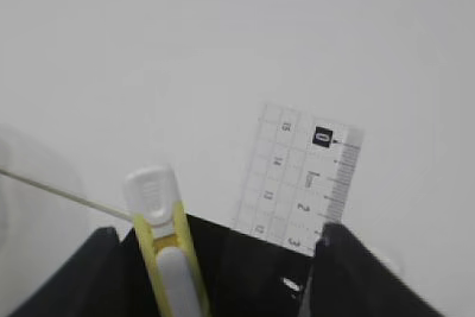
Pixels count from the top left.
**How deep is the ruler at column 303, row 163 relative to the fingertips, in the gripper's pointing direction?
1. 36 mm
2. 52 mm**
1

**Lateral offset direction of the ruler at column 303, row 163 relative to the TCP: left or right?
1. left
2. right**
2

